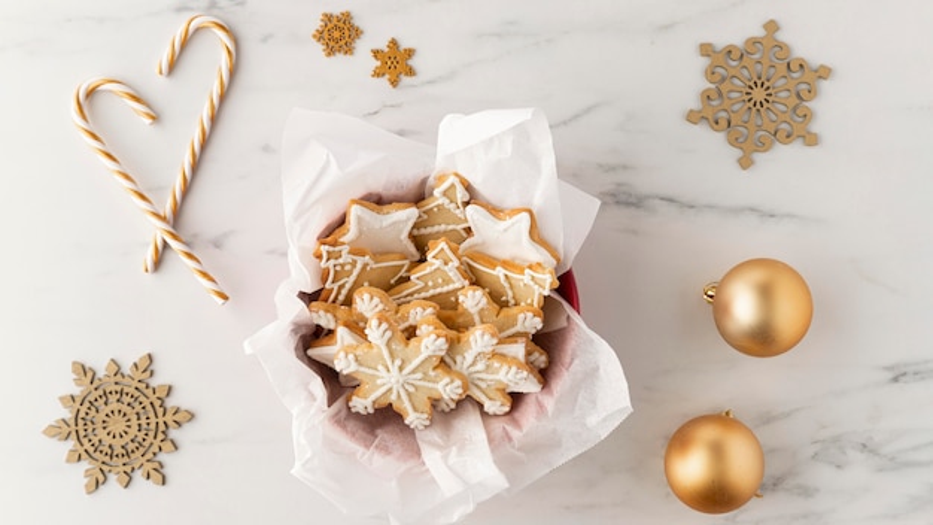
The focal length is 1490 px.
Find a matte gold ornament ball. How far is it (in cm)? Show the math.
Location: (760, 307)
Opposite edges: (704, 291), (810, 319)
Apparent span = sqrt((810 - 704)^2 + (319 - 291)^2) = 110 px
Actual span ≈ 6.4 cm
Distance from the camera = focal length * actual span / apparent span = 1490 * 6.4 / 110 = 86.7 cm
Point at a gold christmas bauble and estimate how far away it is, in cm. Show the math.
Location: (714, 464)
Opposite edges: (672, 436), (756, 492)
Apparent span = sqrt((756 - 672)^2 + (492 - 436)^2) = 101 px
Actual span ≈ 5.9 cm
Distance from the camera = focal length * actual span / apparent span = 1490 * 5.9 / 101 = 87.0 cm
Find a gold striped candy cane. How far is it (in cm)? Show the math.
Location: (203, 120)
Opposite edges: (152, 269), (215, 18)
Apparent span = sqrt((215 - 152)^2 + (269 - 18)^2) = 259 px
Actual span ≈ 15.7 cm
Distance from the camera = focal length * actual span / apparent span = 1490 * 15.7 / 259 = 90.3 cm
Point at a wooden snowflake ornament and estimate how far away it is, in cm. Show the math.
Location: (759, 94)
Opposite edges: (707, 79), (811, 111)
Apparent span = sqrt((811 - 707)^2 + (111 - 79)^2) = 109 px
Actual span ≈ 6.8 cm
Distance from the camera = focal length * actual span / apparent span = 1490 * 6.8 / 109 = 93.0 cm
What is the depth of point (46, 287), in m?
0.908
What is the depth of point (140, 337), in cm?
90.7
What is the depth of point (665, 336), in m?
0.917
